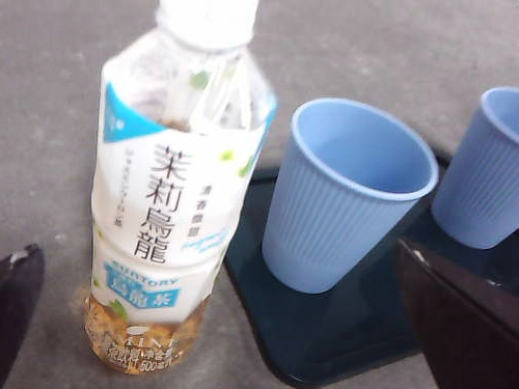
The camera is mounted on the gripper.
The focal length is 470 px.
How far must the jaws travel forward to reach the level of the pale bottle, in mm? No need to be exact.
42 millimetres

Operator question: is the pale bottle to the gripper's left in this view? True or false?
true

